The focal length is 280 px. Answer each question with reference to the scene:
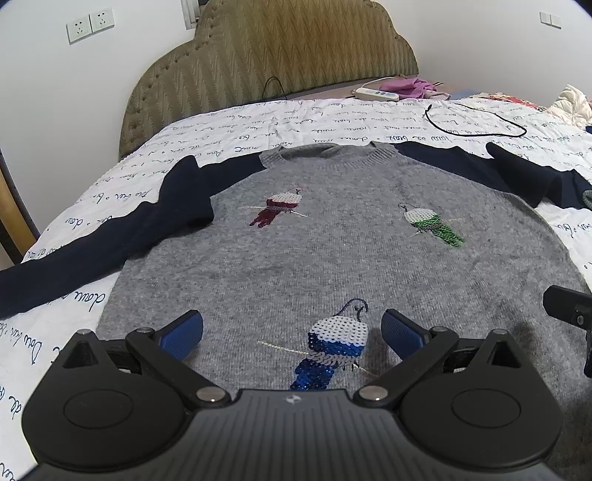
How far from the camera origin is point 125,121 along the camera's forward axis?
0.754 meters

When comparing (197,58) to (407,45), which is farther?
(407,45)

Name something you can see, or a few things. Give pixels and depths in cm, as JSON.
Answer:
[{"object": "small grey knit sweater", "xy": [333, 252], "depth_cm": 21.7}]

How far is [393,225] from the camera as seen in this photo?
0.237m

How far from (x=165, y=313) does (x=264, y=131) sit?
440 mm

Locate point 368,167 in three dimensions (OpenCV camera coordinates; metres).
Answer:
(0.097, -0.100, 0.337)

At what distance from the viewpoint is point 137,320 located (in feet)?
0.582

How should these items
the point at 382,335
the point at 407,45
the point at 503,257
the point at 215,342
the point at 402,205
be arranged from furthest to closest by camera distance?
the point at 407,45, the point at 402,205, the point at 503,257, the point at 215,342, the point at 382,335

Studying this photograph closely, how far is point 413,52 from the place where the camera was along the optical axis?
64.74 inches

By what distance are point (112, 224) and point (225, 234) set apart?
170 millimetres

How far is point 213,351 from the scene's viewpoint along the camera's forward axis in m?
0.157

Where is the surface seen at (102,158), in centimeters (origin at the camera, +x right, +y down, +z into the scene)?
(-67.1, -30.7, 77.8)

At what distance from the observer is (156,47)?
72.0cm

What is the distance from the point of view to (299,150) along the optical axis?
0.381 metres

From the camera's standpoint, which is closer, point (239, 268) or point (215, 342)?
point (215, 342)

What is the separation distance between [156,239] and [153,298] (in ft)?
0.239

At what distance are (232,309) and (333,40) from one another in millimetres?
1493

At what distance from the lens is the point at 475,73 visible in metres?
1.427
